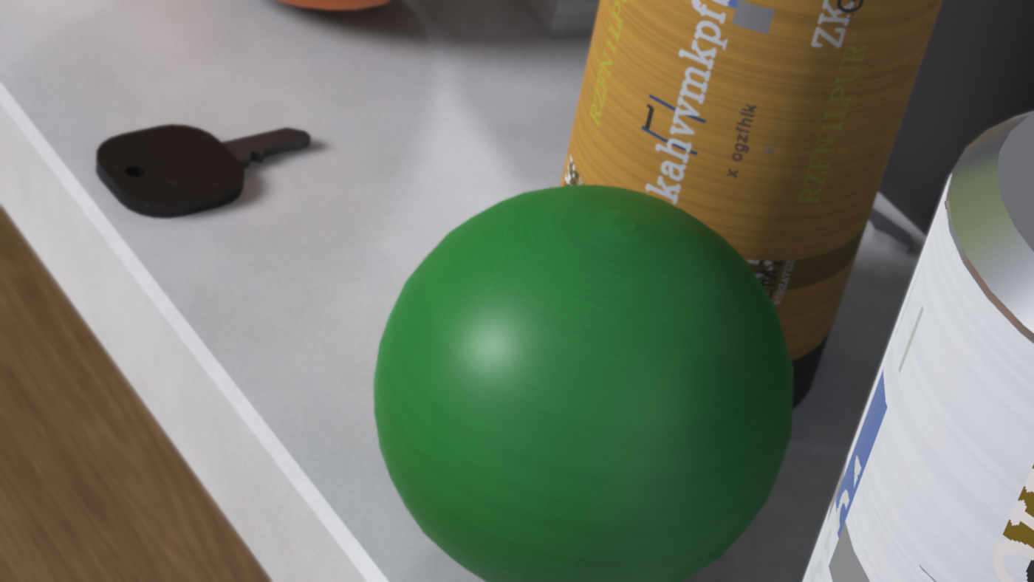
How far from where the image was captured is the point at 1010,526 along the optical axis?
0.640 ft

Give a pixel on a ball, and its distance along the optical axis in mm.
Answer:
(583, 391), 269 mm

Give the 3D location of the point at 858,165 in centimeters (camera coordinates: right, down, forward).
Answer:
(5.9, -2.1, 32.5)

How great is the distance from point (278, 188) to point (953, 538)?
0.219 m

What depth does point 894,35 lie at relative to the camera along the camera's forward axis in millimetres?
309

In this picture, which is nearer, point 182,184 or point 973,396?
point 973,396

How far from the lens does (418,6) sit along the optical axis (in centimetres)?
46.6

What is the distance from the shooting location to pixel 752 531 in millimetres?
333

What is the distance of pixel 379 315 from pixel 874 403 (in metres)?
0.160

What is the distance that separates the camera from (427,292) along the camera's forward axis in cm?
28.6

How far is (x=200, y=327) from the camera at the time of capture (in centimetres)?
35.3

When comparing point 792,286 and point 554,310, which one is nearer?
point 554,310

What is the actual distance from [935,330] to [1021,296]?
0.57 inches

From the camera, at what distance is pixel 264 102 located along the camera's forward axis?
419 millimetres

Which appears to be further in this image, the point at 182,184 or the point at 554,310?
the point at 182,184

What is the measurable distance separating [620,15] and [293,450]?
9.4 cm

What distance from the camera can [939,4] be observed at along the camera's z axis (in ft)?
1.043

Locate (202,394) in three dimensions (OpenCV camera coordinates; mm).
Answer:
(-58, 19, 350)
